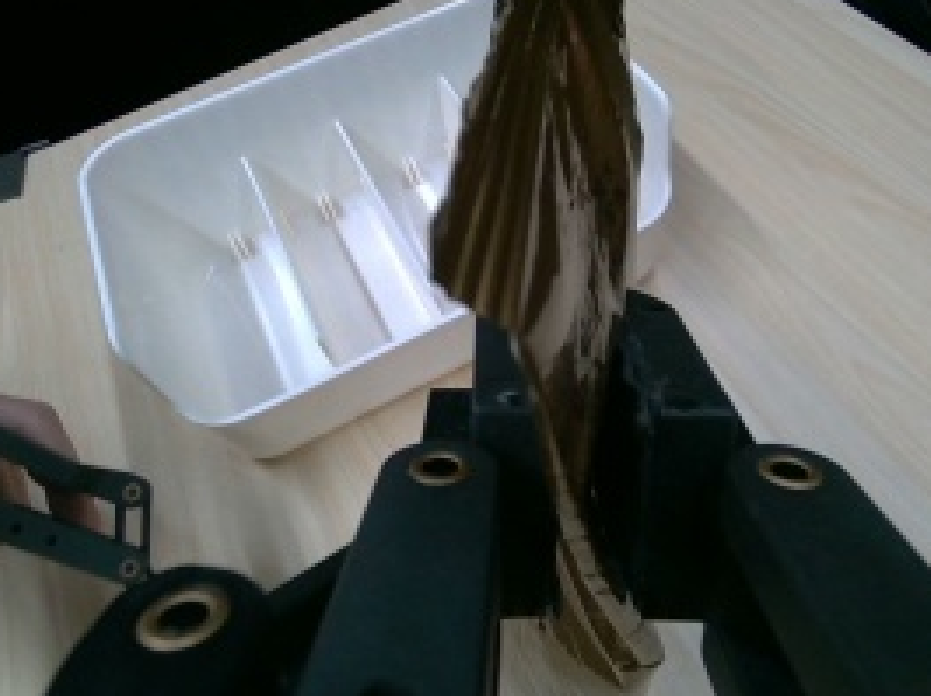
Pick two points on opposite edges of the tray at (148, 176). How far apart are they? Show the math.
True span ≈ 15.9 cm
Edges: (266, 78), (391, 397)
Span in the image = √((391 − 266)² + (397 − 78)²) = 343 px
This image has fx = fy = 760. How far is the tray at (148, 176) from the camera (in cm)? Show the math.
Distance from the camera = focal length × true span ÷ span in the image = 760 × 15.9 ÷ 343 = 35.2 cm
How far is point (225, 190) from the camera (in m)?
0.378
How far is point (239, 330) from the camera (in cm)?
37.7
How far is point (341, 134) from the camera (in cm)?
36.6
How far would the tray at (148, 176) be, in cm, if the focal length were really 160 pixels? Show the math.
Distance from the camera = focal length × true span ÷ span in the image = 160 × 15.9 ÷ 343 = 7.4 cm
